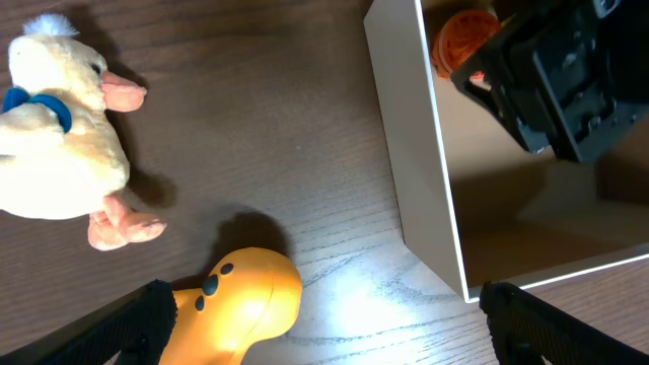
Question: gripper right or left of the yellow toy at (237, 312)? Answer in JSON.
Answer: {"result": "right"}

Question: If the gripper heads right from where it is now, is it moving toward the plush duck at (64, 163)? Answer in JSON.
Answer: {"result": false}

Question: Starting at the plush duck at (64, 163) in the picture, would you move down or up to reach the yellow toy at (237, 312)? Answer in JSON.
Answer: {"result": "down"}

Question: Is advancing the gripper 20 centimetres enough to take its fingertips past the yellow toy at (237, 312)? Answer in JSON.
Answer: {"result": true}

